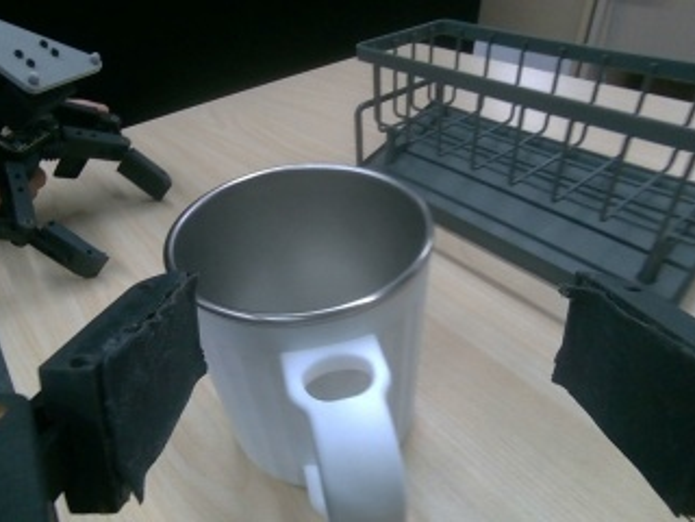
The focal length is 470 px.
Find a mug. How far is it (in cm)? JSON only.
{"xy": [305, 316], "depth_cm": 12.1}
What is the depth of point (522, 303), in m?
0.26
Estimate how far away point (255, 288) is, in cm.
20.1
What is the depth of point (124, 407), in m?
0.07
